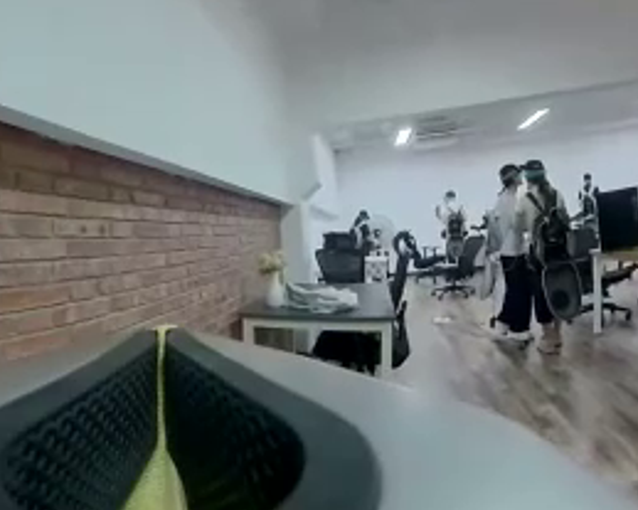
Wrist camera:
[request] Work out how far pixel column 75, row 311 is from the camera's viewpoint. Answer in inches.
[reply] 33.9 inches
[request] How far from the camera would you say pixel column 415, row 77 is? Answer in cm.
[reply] 326.8 centimeters
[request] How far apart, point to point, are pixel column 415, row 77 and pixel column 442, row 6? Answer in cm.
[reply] 77.3 centimeters
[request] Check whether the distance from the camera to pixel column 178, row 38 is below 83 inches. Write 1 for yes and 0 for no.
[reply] 1
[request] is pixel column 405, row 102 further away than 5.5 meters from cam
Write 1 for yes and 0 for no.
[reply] 0
